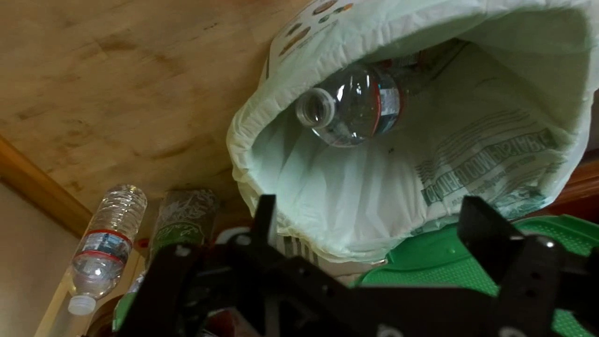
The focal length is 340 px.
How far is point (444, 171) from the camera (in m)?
0.32
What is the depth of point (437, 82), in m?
0.35
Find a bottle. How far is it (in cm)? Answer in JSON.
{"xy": [100, 256], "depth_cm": 44.5}
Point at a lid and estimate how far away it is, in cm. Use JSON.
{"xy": [82, 304], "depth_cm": 41.2}
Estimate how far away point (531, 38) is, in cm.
24.5
